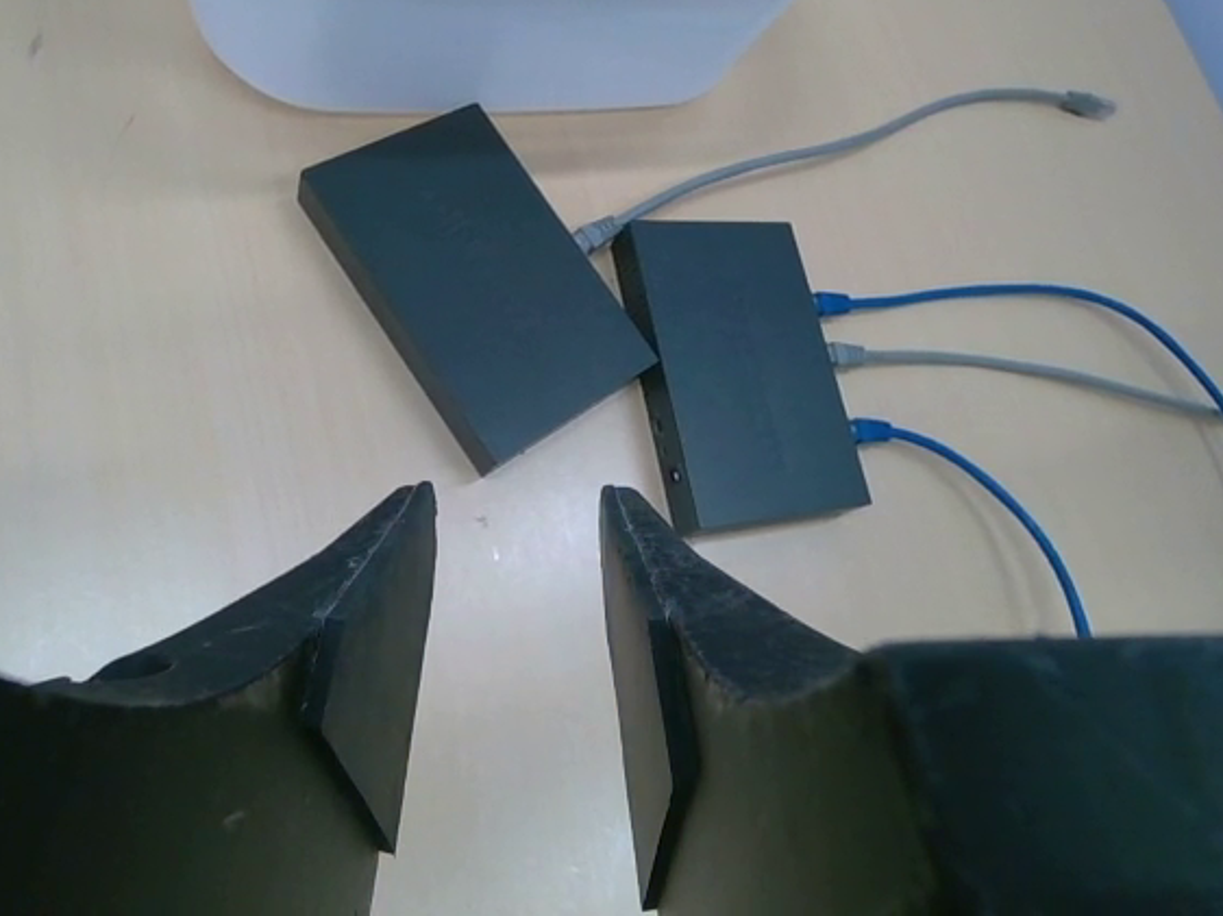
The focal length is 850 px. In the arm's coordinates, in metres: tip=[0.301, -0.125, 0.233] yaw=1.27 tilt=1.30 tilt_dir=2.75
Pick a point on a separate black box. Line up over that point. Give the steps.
Separate black box: pixel (503, 318)
Where the gripper would land: (368, 648)
Offset right in the picture ≈ 0.046 m
Offset up in the picture ≈ 0.144 m
Picture right, in the arm's axes = (cos(yaw), sin(yaw)) = (cos(1.27), sin(1.27)) = (0.296, 0.955)
Picture up, in the arm's axes = (-sin(yaw), cos(yaw)) = (-0.955, 0.296)
Move = offset right × picture right + offset up × picture up = 0.046 × (0.296, 0.955) + 0.144 × (-0.955, 0.296) = (-0.124, 0.087) m
Target = tip + move = (0.301, -0.125) + (-0.124, 0.087) = (0.177, -0.038) m
Length of the move = √((-0.124)² + 0.087²) = 0.151 m
Lined up already (within 0.02 m)? 0.151 ≥ 0.02, so no
